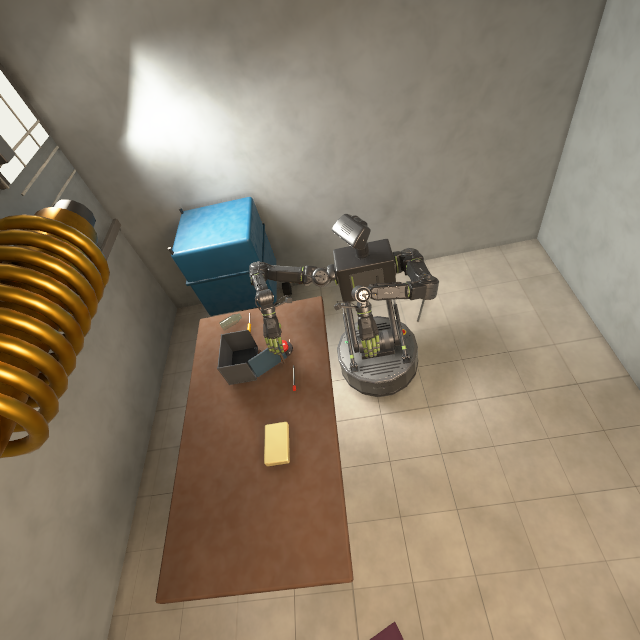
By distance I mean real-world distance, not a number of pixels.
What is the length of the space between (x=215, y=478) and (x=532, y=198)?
2.823m

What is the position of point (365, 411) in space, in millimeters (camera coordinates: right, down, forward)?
(294, 592, 2539)

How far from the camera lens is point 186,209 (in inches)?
107.86

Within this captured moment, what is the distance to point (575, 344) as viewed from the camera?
8.352 ft

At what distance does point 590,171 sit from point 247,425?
2.464 meters

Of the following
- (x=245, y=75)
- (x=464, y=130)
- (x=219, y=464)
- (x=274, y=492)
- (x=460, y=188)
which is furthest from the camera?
(x=460, y=188)

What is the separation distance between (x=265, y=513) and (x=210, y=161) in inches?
81.27

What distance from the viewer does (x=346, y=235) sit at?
68.26 inches

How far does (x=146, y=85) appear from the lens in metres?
2.135

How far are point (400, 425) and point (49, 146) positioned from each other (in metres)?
2.654

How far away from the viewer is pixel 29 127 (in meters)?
2.092

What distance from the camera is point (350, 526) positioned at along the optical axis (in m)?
2.139

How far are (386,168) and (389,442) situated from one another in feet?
5.801

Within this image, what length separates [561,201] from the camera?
8.982 ft

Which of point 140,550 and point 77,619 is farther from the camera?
point 140,550

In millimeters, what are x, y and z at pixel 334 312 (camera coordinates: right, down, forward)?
(115, -59, 3113)

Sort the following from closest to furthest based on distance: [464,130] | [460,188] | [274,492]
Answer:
[274,492]
[464,130]
[460,188]

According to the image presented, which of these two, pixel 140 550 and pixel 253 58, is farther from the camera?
pixel 140 550

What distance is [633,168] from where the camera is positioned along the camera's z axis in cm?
202.7

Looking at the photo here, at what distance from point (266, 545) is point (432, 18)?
253.7 centimetres

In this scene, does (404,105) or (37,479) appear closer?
(37,479)

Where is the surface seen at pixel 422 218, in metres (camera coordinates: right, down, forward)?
(0.770, -0.762, 2.949)

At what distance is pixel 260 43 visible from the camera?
2.027 m
